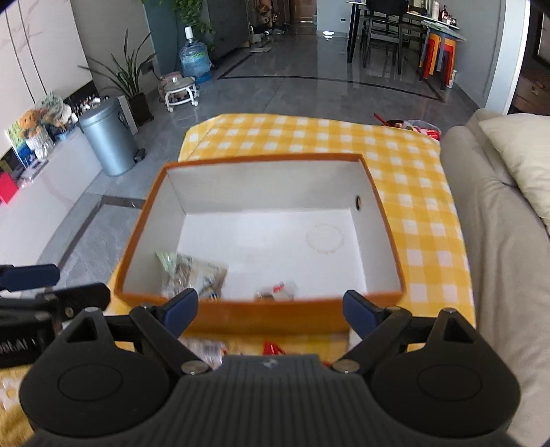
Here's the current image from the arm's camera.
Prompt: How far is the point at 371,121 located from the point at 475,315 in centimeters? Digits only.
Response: 134

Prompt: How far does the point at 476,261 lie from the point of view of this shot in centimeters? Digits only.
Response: 47

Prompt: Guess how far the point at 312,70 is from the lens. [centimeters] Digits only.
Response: 209

